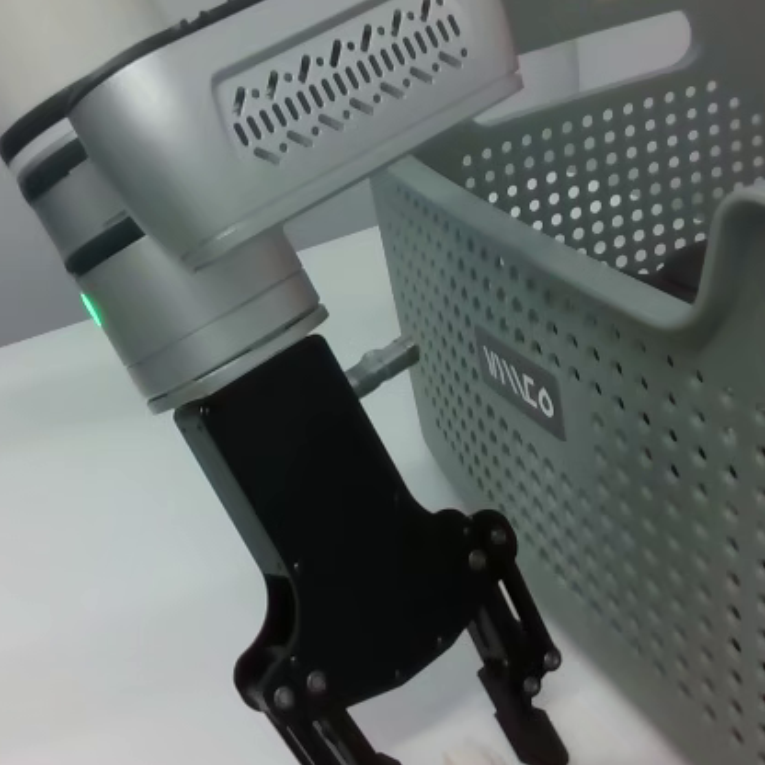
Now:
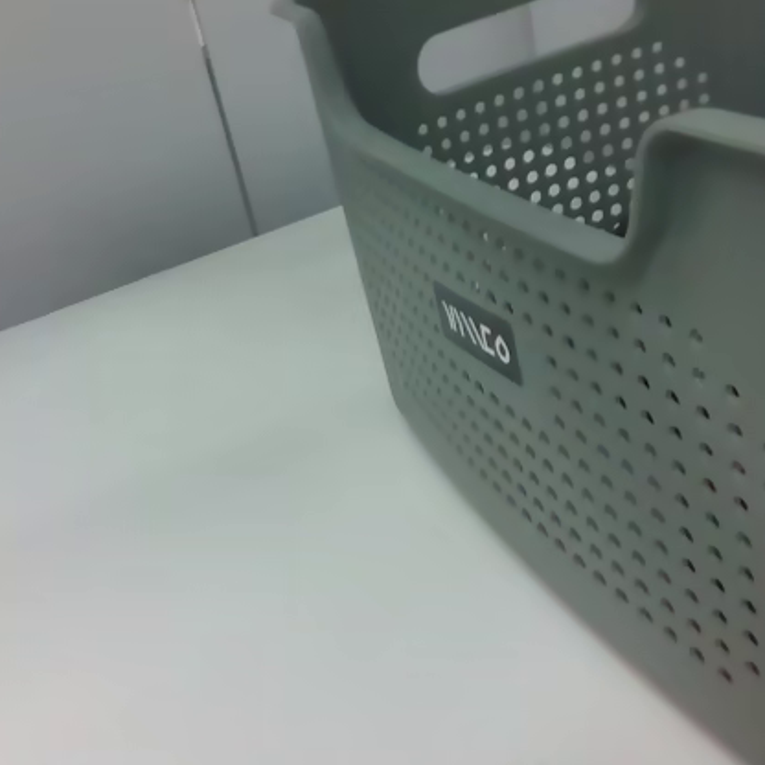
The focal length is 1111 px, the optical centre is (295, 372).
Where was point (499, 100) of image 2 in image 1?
[546, 134]
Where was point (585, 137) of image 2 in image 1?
[633, 174]
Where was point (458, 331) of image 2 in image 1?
[498, 378]
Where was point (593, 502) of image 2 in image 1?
[634, 569]
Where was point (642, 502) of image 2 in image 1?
[688, 575]
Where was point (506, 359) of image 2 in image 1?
[549, 413]
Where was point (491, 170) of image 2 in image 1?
[534, 204]
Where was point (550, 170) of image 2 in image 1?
[595, 207]
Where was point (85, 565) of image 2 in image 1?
[100, 589]
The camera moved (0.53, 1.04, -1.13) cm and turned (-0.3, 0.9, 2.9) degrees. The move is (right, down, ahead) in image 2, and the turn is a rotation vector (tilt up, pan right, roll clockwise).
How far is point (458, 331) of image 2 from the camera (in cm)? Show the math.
Match in image 1: (498, 378)
Lens distortion: small
Corrected for the turn = (498, 378) rotated by (0.3, -0.9, -2.9) degrees = (480, 362)
Disparity in y = 362 - 331 = 31 px
Pixels from centre = 362 - 372 = -10 px
Depth = (focal length * move down - pixels from centre * move ahead) / disparity = (1111 * 1.04 - (-10) * (-1.13)) / 31 = (1155.44 - 11.3) / 31 = 1144.14 / 31 = 36.9 cm
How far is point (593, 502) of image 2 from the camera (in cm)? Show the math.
Match in image 1: (634, 569)
Lens distortion: small
Corrected for the turn = (634, 569) rotated by (0.3, -0.9, -2.9) degrees = (624, 545)
Disparity in y = 545 - 502 = 43 px
Pixels from centre = 545 - 372 = 173 px
Depth = (focal length * move down - pixels from centre * move ahead) / disparity = (1111 * 1.04 - 173 * (-1.13)) / 43 = (1155.44 - (-195.49)) / 43 = 1350.93 / 43 = 31.4 cm
